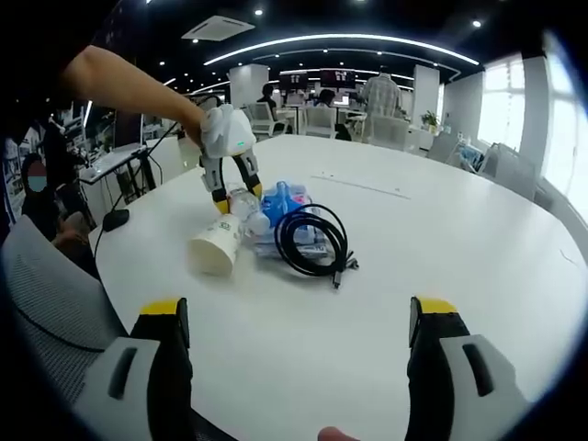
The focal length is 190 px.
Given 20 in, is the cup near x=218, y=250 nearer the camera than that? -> Yes.
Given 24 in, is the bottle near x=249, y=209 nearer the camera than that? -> Yes.
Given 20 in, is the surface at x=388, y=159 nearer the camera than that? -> No.
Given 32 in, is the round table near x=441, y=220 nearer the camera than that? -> Yes.
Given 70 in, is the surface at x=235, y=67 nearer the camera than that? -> No.
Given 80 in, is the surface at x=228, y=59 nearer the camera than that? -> No.
